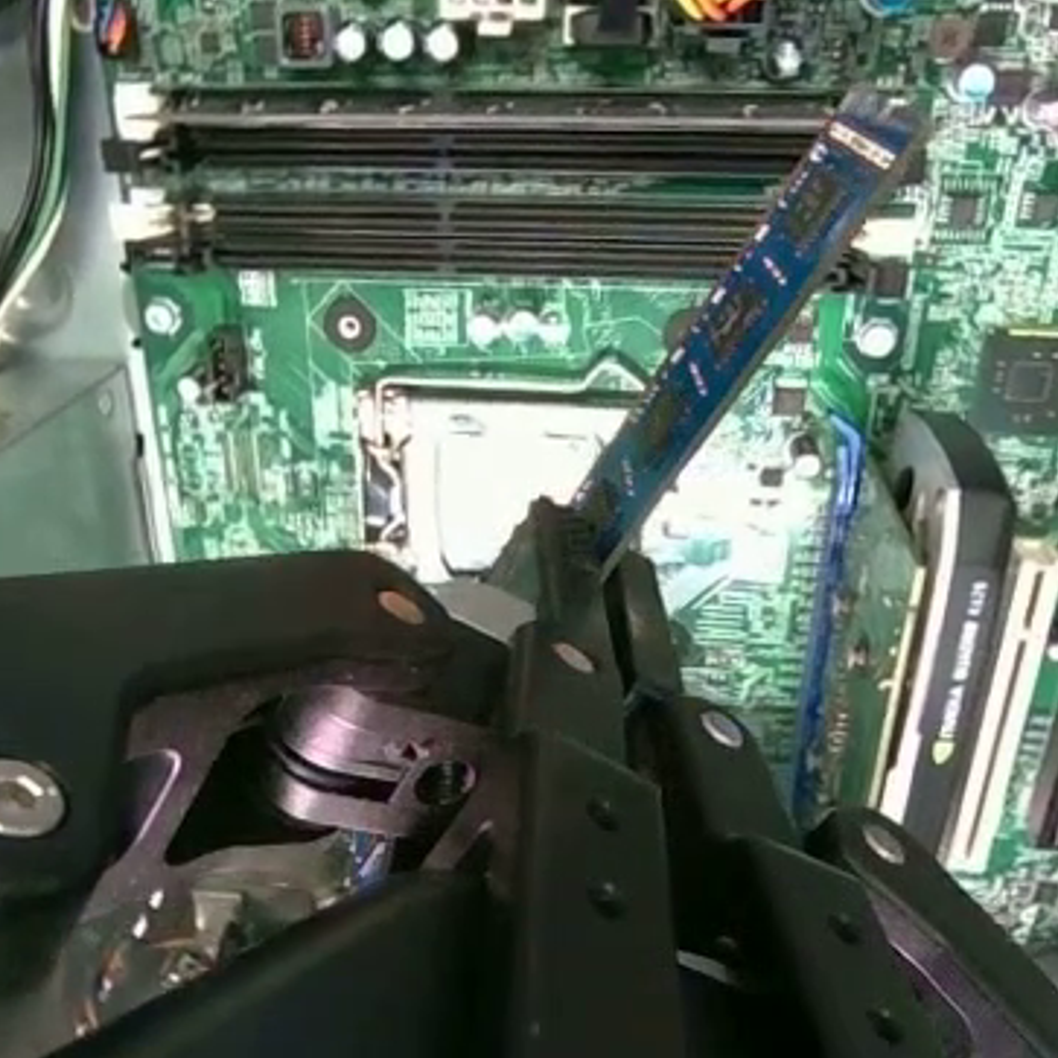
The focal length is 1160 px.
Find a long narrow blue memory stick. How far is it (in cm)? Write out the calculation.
Position in the image: (753, 295)
Opposite edges: (595, 520), (899, 99)
Apparent span = √((899 − 595)² + (520 − 99)²) = 519 px
True span ≈ 6.5 cm
Distance = focal length × true span / apparent span = 1160 × 6.5 / 519 = 14.5 cm
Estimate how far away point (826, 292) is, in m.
0.239
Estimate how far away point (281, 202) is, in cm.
24.3
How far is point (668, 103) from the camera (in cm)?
21.8
